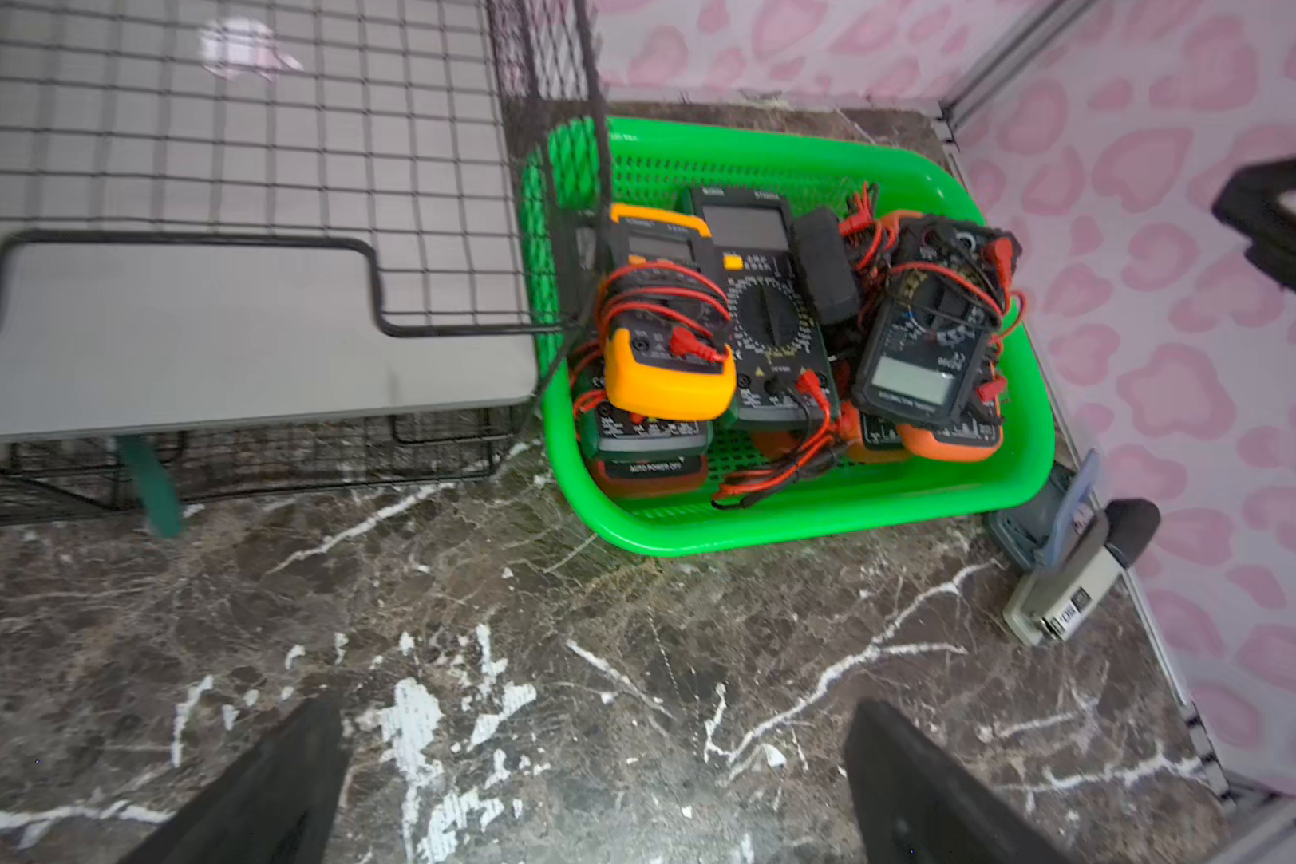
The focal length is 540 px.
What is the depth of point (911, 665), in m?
0.417
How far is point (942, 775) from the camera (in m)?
0.074
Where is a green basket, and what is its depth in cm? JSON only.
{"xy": [666, 155], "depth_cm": 37.0}
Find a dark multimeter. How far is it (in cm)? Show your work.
Pixel: (778, 338)
Opposite edges: (739, 189), (788, 429)
Apparent span = sqrt((788 - 739)^2 + (429 - 189)^2) = 245 px
True span: about 16.5 cm
Depth = focal length * true span / apparent span = 540 * 16.5 / 245 = 36.4 cm
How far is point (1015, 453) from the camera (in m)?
0.393
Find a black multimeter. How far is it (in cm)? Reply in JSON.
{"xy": [926, 345], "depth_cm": 33.6}
